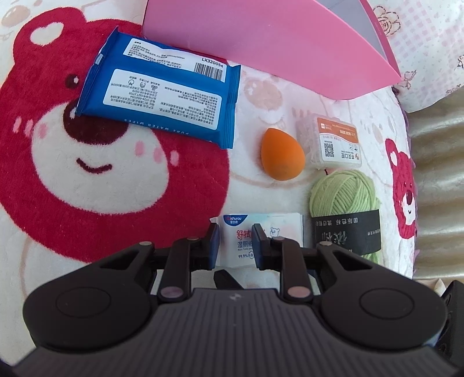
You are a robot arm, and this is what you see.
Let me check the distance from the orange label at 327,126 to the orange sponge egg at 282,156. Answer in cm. 7.9cm.
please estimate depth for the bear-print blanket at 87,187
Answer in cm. 12.7cm.
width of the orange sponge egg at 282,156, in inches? 1.6in.
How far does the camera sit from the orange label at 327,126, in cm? 21.9cm.
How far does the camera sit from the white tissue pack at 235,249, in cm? 15.2cm.
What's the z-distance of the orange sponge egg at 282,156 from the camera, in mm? 185mm.
